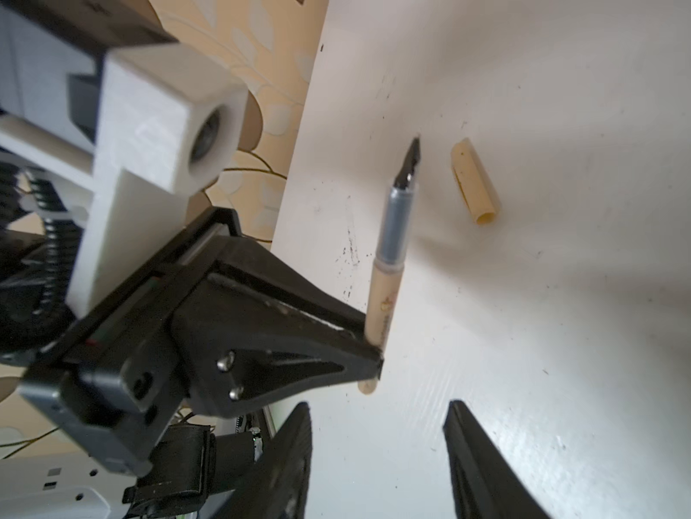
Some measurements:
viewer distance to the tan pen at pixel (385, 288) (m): 0.108
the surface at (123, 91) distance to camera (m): 0.071
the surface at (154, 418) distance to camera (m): 0.123
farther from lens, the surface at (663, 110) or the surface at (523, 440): surface at (523, 440)
